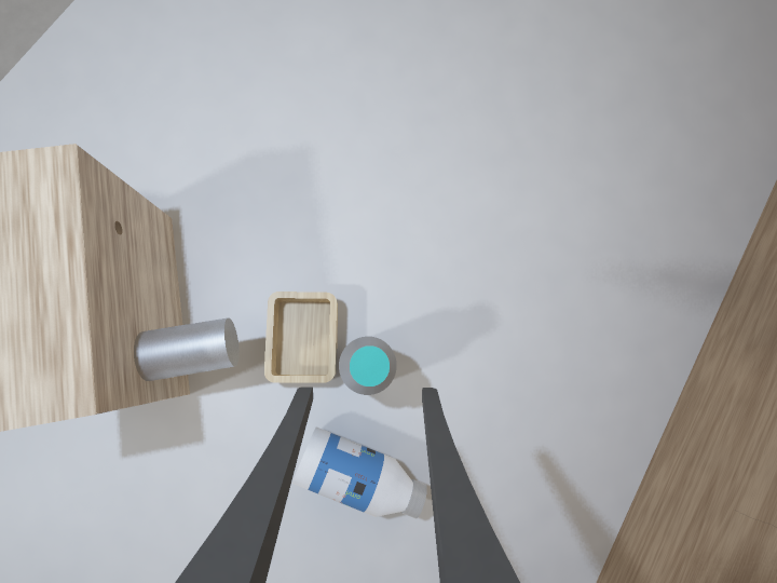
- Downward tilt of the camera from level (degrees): 80
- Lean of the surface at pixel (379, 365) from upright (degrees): 90
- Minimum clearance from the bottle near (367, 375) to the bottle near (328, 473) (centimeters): 5
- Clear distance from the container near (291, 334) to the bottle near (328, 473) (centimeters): 4
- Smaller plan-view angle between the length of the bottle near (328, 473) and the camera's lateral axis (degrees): 22
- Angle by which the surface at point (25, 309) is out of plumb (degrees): 90
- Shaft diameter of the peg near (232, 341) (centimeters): 4
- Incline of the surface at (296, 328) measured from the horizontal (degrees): 0
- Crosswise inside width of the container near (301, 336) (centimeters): 5
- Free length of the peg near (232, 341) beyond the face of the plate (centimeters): 7
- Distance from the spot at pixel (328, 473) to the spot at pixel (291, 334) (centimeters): 14
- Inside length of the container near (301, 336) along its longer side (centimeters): 7
